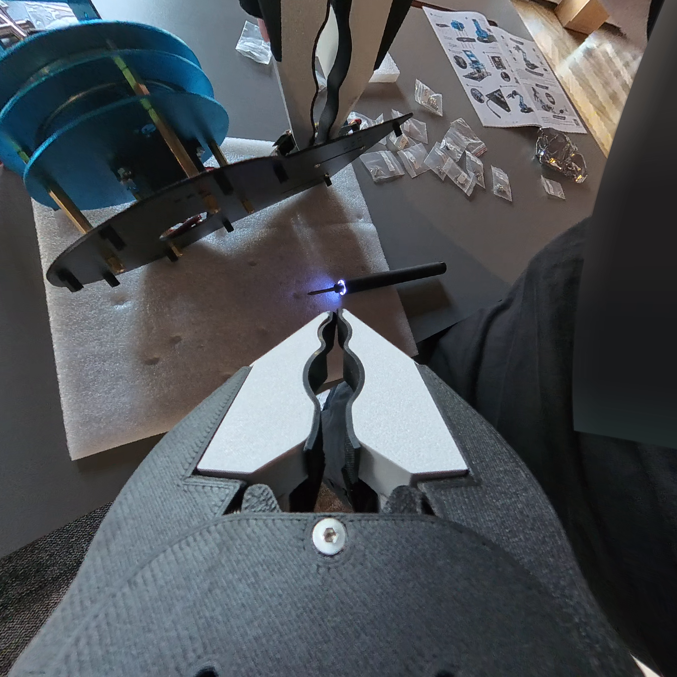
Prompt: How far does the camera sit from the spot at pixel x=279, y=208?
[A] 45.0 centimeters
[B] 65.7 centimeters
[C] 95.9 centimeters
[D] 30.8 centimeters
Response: [D] 30.8 centimeters

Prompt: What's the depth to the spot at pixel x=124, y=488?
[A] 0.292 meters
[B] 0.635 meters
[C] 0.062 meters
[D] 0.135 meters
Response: [C] 0.062 meters

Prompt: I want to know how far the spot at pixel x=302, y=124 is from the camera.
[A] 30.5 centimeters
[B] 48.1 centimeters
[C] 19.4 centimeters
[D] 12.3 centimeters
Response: [C] 19.4 centimeters

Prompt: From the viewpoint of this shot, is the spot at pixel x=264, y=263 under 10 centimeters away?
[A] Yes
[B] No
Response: [B] No

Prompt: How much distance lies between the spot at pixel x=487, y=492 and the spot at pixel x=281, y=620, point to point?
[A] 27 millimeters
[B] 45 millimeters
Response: [B] 45 millimeters

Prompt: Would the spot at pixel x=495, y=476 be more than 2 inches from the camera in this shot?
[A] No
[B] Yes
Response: [B] Yes

